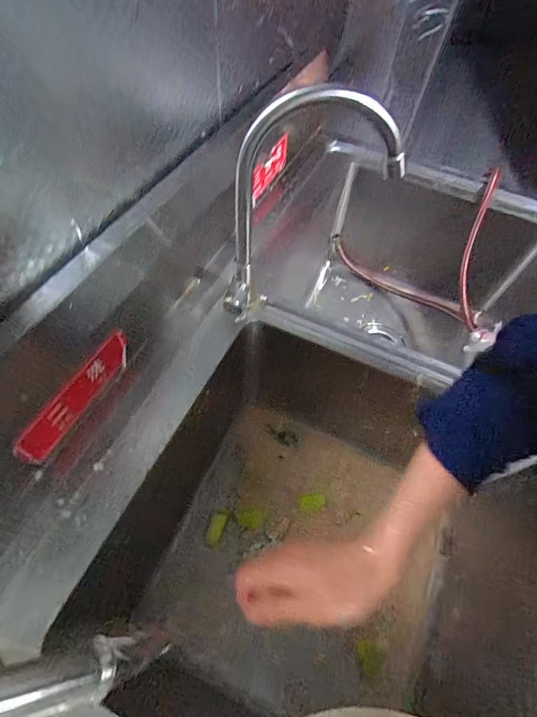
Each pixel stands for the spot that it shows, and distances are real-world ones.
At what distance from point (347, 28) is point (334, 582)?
67.1 centimetres

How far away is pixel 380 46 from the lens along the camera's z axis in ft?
1.881

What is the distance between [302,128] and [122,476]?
2.129 ft

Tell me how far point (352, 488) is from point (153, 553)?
326 mm

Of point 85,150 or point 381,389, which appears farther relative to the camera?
point 85,150

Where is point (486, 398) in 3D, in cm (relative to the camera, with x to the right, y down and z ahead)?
(19.3, 3.5, 32.8)

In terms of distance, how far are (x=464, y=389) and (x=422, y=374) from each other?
5.32 inches

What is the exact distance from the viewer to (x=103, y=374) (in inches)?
15.87

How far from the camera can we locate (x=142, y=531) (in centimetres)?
53.3

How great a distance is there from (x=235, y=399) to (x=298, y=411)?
0.115m

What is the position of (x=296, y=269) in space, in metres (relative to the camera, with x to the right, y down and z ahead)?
(0.067, -0.215, 0.894)

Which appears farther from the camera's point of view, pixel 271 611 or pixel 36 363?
pixel 36 363

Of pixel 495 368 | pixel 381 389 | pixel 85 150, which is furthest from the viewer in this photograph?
pixel 85 150

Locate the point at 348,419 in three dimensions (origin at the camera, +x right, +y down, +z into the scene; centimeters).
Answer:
(14.1, 10.7, 65.0)

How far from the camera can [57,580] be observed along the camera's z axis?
0.325 meters

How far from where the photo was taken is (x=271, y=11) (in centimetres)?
54.1

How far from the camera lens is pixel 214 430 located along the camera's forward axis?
636 mm

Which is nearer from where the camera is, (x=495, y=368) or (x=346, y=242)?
(x=495, y=368)

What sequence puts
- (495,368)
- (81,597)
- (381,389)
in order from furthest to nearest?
(381,389) > (81,597) > (495,368)

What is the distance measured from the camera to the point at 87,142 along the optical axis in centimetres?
77.8

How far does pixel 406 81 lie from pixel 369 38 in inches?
9.27

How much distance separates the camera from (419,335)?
79.9 centimetres

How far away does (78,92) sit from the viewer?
0.731 meters
